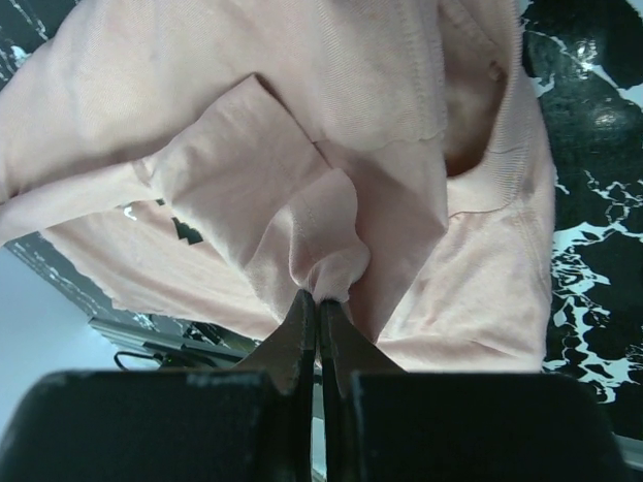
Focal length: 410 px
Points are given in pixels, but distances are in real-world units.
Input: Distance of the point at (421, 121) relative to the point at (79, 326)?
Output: 93 centimeters
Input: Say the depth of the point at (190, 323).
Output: 55 centimeters
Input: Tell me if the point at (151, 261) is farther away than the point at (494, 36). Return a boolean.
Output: true
